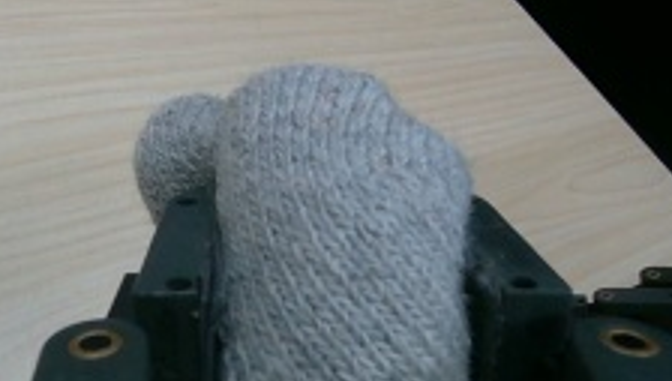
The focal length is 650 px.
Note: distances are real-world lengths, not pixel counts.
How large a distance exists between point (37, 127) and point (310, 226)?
21.4cm

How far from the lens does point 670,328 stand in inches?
9.95

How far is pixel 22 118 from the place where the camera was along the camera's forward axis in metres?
0.257

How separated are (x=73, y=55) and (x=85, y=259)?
0.108m

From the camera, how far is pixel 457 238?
8.9cm

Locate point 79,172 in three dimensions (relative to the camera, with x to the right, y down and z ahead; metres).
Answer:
(-0.104, -0.007, 0.256)

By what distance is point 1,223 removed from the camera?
22.7 centimetres

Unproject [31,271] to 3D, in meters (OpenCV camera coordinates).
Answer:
(-0.108, 0.029, 0.222)

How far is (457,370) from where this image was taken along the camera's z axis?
0.254ft

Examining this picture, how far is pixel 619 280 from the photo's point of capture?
39.5 centimetres

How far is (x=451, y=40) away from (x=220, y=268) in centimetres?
41.4

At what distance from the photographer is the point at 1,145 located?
245 mm

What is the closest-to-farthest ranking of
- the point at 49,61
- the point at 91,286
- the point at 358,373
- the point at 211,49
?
the point at 358,373 → the point at 91,286 → the point at 49,61 → the point at 211,49

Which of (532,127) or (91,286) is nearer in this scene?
(91,286)

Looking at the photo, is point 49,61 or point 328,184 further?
point 49,61

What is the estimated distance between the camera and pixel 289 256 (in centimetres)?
8.2

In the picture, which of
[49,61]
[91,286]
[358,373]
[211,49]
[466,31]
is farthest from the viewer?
[466,31]

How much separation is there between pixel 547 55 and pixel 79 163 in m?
0.396

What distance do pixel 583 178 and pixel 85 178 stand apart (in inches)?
12.70

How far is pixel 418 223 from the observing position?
0.086 meters

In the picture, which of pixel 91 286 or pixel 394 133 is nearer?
pixel 394 133

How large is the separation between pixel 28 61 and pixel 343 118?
0.762 ft

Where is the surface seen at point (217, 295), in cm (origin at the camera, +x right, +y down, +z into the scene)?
(-1.6, 1.4, 8.5)
